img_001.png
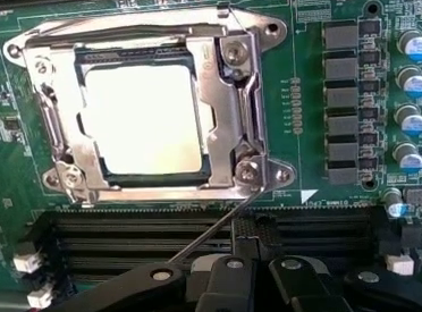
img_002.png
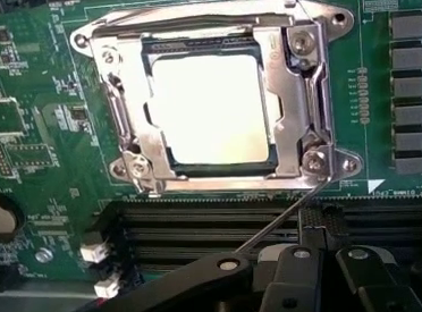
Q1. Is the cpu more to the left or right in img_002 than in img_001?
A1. right

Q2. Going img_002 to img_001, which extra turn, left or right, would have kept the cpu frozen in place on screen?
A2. left

